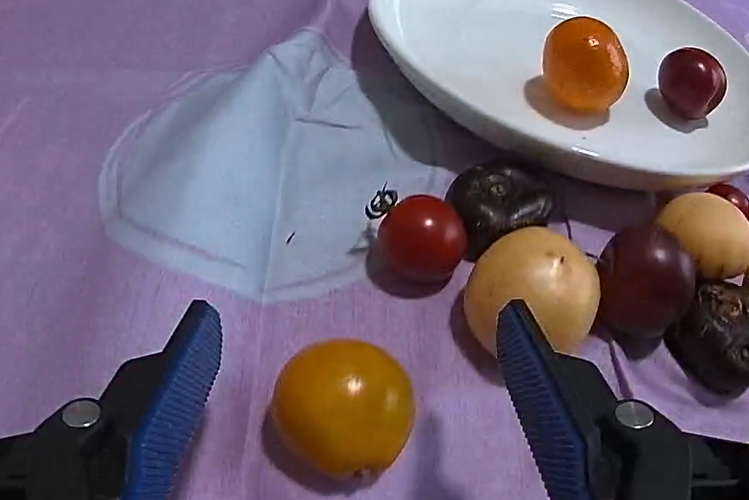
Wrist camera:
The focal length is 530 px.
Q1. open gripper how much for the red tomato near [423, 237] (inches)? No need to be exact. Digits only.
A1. 1

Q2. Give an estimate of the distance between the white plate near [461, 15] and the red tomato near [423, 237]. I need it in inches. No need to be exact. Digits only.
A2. 8

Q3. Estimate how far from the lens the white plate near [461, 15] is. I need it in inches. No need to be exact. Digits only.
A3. 13

